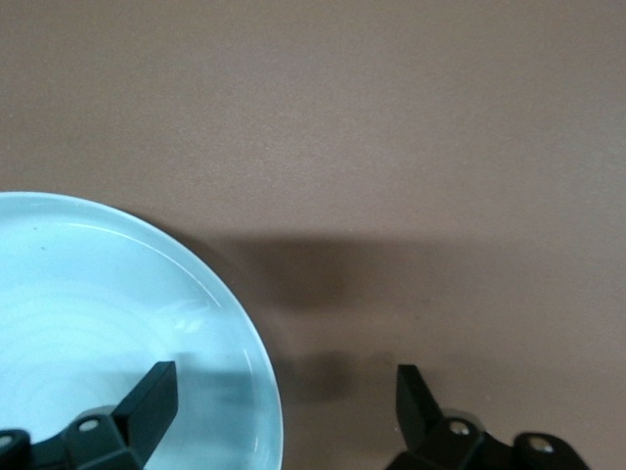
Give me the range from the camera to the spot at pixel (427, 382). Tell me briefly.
About 16.4 cm.
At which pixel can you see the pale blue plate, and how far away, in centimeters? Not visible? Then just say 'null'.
(99, 313), 15.5 cm
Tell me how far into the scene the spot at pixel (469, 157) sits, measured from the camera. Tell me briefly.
Somewhere near 15.8 cm.
